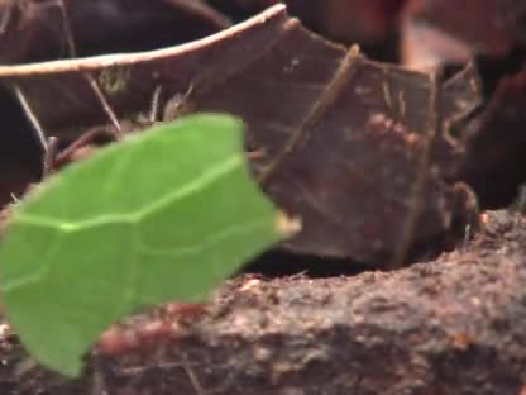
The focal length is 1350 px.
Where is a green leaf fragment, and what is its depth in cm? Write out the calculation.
Location: (130, 236)
Edge pixels: (6, 312), (247, 165)
Size in pixels = √((247 - 6)² + (312 - 165)²) = 282 px
True size ≈ 1.5 cm
Depth = focal length × true size / size in pixels = 1350 × 1.5 / 282 = 7.2 cm
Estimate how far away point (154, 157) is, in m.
0.070
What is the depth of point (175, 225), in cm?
7.2
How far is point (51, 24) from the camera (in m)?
0.102
